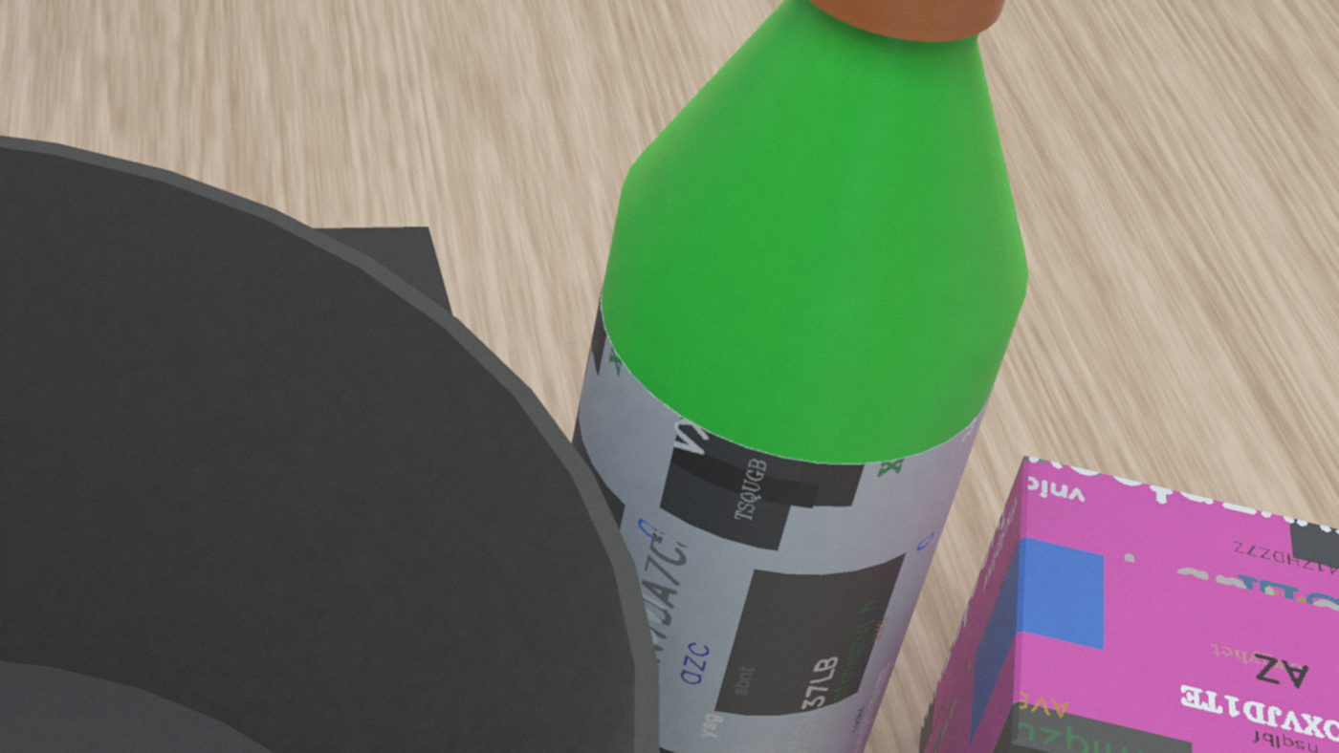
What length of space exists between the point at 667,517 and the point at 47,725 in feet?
0.425

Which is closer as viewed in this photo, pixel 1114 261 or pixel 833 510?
pixel 833 510

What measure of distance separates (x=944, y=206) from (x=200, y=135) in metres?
0.279

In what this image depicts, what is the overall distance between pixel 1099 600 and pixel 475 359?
113 millimetres

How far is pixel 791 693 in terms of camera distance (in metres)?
0.341

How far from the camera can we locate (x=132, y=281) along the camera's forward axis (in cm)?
33.3

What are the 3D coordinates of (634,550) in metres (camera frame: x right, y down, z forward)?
(-0.005, 0.027, 0.330)

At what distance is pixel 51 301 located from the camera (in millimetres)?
338

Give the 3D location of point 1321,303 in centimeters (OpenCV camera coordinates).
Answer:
(16.6, -1.9, 55.4)

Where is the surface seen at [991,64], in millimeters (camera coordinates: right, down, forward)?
(91, -89, 616)

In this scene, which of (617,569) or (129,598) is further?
(129,598)

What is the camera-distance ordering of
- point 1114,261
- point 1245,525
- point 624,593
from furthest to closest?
1. point 1114,261
2. point 1245,525
3. point 624,593

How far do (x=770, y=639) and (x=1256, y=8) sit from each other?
0.407 meters

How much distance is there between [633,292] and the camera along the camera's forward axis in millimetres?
310

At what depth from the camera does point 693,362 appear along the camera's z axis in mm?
303

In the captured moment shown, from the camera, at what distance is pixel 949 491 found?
0.330m

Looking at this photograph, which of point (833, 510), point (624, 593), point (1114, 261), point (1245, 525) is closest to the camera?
point (624, 593)

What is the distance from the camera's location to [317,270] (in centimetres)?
31.8

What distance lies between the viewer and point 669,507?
32.0 cm

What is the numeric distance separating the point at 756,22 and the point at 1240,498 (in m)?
0.205

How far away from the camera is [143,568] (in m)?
0.371

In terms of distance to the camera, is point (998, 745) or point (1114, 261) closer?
point (998, 745)

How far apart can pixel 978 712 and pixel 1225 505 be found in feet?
0.188
